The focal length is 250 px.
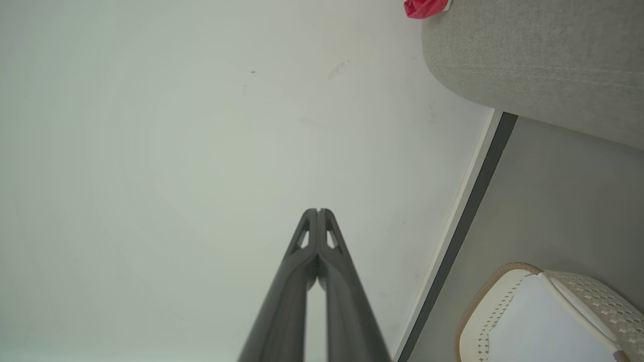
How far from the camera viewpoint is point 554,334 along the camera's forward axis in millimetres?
366

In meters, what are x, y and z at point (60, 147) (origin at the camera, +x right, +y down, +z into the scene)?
(-0.563, -0.114, 0.510)

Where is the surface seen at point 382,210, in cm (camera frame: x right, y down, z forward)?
(16.9, 2.9, 64.7)

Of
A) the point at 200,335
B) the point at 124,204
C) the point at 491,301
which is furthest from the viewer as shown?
the point at 200,335

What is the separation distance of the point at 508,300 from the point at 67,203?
993 millimetres

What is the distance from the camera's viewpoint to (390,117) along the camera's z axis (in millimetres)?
538

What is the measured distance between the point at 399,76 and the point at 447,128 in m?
0.169

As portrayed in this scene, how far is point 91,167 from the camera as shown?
539mm

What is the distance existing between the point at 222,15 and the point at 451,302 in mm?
932

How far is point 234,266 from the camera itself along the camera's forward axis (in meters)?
0.704

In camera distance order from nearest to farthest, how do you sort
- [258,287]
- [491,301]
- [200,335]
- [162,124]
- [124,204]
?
1. [491,301]
2. [162,124]
3. [124,204]
4. [258,287]
5. [200,335]

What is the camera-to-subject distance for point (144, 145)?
529 millimetres

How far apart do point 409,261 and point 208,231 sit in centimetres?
58.1

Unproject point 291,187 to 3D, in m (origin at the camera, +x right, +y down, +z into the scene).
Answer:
(-0.067, -0.031, 0.601)

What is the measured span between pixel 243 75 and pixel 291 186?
25.8cm

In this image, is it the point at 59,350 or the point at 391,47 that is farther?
the point at 59,350

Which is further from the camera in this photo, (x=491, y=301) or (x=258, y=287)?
(x=258, y=287)

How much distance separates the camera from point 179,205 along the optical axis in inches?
23.77

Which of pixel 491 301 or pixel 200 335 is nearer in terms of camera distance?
pixel 491 301

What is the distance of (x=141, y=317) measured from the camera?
773 mm

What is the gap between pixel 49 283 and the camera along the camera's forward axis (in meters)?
0.677

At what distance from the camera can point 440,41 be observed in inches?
11.53

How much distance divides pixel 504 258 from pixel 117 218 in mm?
955
